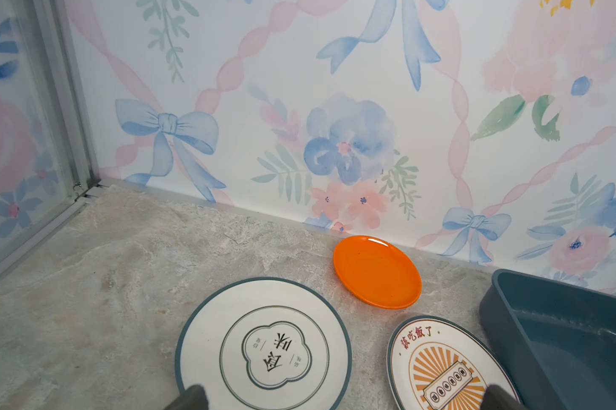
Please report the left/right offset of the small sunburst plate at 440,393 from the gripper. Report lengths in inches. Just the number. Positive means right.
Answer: 4.4
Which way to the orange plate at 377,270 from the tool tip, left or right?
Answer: right
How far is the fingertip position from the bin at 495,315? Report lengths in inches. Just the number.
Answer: 15.6
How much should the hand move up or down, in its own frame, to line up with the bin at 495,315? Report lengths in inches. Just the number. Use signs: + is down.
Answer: 7.9
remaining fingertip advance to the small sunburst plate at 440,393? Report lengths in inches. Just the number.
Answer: 6.4
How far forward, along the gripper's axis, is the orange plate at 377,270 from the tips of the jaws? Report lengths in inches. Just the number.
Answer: 13.1
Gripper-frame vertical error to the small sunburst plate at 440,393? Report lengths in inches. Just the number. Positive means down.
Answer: 8.9
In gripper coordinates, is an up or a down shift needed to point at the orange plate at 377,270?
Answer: down
